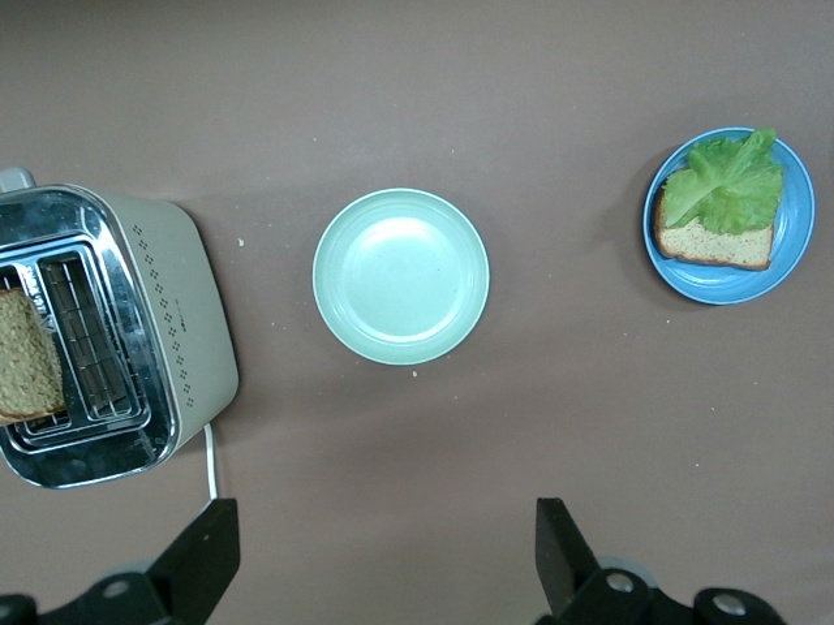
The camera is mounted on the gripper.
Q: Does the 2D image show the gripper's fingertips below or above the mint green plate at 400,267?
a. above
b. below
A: b
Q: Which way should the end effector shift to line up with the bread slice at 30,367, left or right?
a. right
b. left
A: b
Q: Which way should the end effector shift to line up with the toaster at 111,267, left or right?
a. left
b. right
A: a
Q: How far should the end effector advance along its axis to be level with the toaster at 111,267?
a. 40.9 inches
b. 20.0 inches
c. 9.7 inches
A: c
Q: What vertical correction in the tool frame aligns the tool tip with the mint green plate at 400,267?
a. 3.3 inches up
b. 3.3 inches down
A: a
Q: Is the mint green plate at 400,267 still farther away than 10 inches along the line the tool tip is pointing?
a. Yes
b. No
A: a
